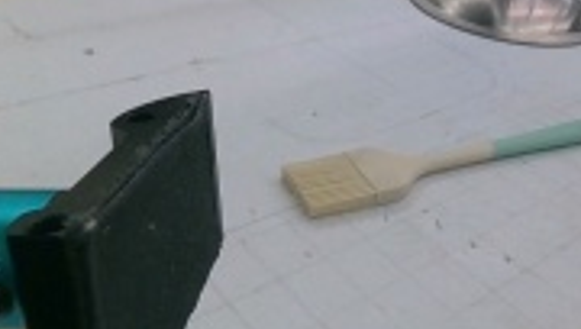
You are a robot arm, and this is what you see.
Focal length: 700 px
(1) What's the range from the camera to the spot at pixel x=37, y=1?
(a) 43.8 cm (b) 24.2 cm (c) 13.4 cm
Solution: a
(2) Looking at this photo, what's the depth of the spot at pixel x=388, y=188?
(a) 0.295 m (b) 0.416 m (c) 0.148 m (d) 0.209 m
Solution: a
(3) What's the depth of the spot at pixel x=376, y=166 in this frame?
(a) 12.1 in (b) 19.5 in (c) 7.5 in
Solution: a
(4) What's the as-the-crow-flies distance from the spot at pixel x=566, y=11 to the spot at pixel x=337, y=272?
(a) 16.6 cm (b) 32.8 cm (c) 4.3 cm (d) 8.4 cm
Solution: b
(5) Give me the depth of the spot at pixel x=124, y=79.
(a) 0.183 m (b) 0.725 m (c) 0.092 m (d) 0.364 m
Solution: d
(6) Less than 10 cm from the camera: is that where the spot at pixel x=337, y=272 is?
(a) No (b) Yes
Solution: a
